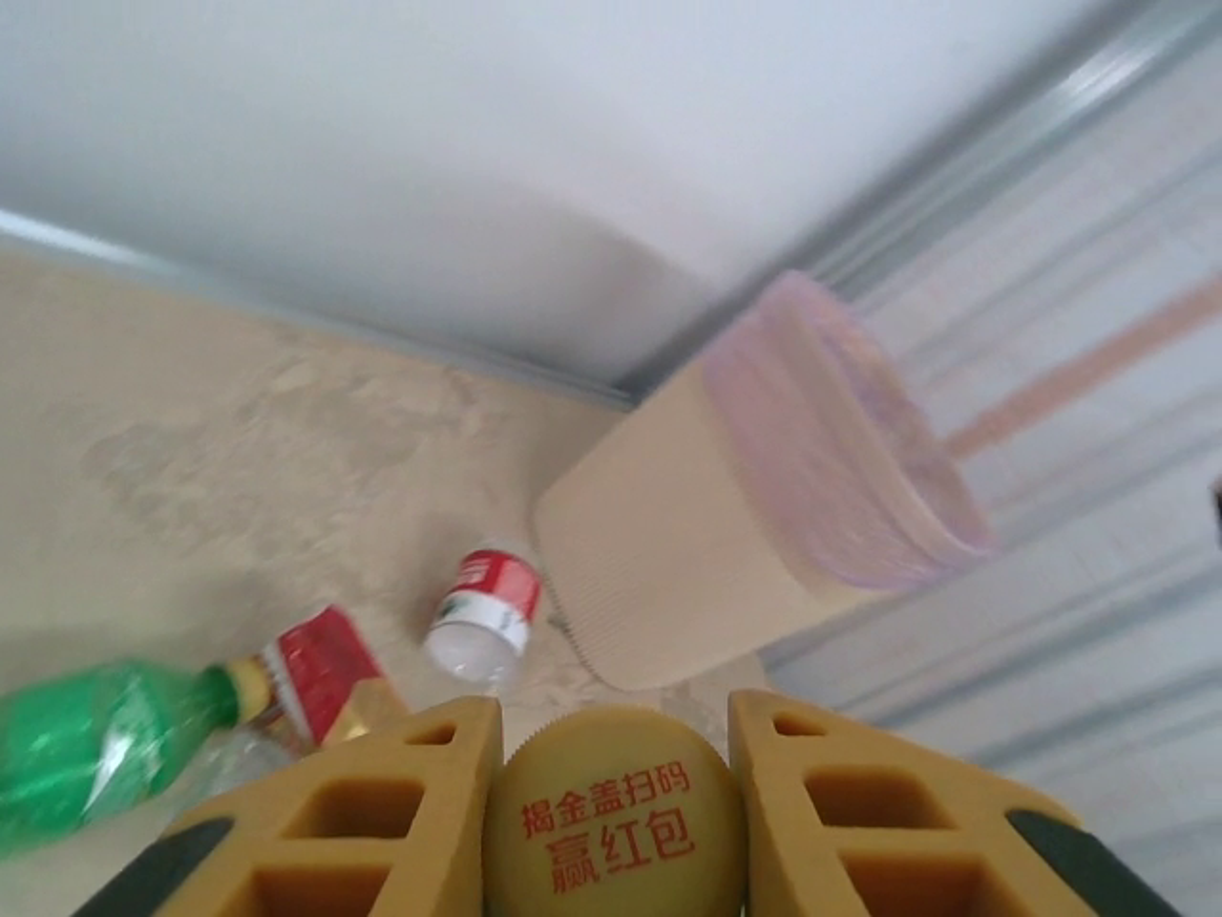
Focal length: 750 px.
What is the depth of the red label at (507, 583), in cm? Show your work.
Real size ≈ 5.7 cm
Opposite edges: (461, 568), (539, 594)
Size in the image = √((539 - 461)² + (594 - 568)²) = 82 px
Distance = focal length · real size / size in the image = 750 · 5.7 / 82 = 52.1 cm
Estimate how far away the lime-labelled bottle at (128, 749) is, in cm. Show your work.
Real size ≈ 5.7 cm
Opposite edges: (101, 664), (144, 797)
Size in the image = √((144 - 101)² + (797 - 664)²) = 140 px
Distance = focal length · real size / size in the image = 750 · 5.7 / 140 = 30.5 cm
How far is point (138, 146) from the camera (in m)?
0.524
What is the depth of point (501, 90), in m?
0.599
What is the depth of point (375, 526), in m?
0.533
